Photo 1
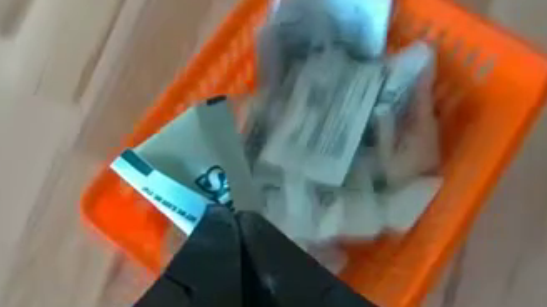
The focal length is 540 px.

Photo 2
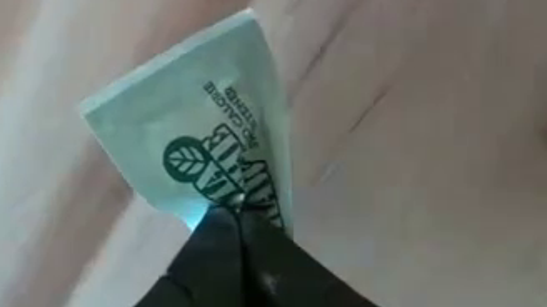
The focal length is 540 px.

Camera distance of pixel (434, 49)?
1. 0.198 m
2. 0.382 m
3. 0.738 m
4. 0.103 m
4.
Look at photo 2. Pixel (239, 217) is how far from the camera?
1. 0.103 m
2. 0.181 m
1.
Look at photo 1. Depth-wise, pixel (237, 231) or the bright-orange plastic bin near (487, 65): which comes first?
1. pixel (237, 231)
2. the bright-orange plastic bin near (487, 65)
1.
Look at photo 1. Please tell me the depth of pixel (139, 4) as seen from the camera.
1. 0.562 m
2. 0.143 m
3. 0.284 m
3.
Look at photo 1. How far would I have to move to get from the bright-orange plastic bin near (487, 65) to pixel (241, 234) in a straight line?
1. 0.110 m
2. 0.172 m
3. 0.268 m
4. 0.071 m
2.
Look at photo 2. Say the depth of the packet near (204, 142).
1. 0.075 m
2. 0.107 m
2.
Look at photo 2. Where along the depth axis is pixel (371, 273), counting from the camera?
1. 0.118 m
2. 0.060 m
1.
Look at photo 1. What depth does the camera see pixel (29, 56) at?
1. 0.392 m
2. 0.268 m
2.
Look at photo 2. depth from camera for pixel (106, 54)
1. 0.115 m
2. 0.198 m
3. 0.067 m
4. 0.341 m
1.
